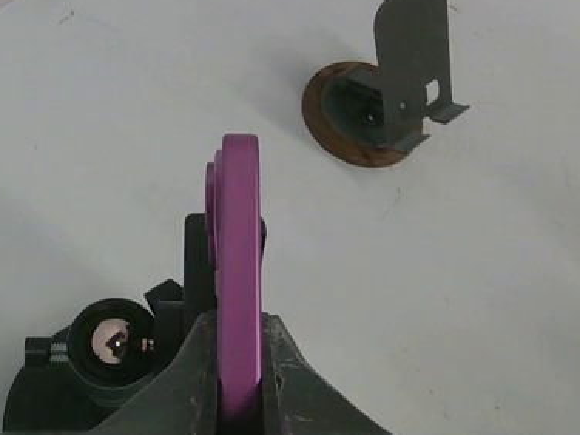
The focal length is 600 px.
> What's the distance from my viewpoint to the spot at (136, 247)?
Approx. 37.2 cm.
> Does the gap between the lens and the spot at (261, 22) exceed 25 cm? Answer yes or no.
Yes.
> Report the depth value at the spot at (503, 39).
Approx. 54.3 cm.
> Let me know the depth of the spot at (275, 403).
Approx. 8.6 cm.
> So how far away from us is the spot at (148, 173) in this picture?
Approx. 39.8 cm.
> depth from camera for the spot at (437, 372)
Approx. 38.5 cm.
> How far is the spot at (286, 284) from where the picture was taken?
Approx. 38.6 cm.
